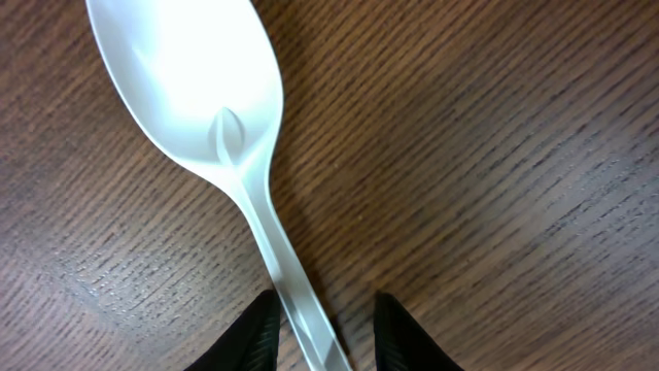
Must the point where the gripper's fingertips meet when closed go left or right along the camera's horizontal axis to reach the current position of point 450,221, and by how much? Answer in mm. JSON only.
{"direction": "right", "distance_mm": 35}

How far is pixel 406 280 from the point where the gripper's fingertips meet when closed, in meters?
0.02

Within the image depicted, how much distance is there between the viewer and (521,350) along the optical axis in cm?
10.0

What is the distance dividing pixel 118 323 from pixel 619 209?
14.9 centimetres

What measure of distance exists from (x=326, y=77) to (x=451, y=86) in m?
0.03

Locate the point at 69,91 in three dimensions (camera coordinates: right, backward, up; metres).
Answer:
(-0.069, -0.088, 0.025)

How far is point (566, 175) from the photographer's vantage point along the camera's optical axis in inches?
3.58

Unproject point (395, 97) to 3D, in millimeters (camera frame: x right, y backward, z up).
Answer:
(18, -88, 23)

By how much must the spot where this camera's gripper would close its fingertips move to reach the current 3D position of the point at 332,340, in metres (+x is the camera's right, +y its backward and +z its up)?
(0.002, -0.004, -0.011)

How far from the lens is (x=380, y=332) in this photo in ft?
0.27

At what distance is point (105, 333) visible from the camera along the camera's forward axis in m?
0.10

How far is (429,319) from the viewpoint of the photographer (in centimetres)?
9.8

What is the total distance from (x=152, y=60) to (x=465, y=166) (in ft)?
0.28

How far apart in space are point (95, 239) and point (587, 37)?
5.68 inches

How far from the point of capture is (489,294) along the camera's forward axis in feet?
0.32

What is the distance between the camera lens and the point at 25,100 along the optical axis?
0.09m

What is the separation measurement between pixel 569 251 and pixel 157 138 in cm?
11.8

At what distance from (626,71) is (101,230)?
0.488ft

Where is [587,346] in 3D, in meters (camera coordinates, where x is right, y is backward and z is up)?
(0.079, -0.100, -0.049)

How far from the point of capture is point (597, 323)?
0.322 feet

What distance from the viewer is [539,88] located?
87 millimetres
